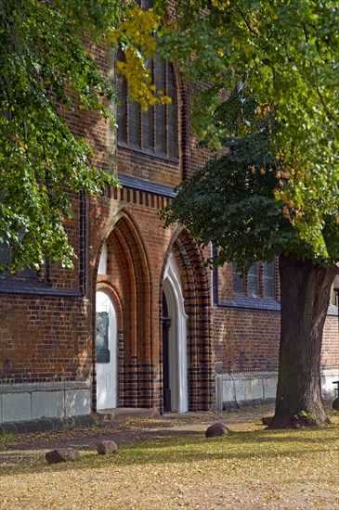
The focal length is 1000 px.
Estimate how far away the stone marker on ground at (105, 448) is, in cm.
1375.8
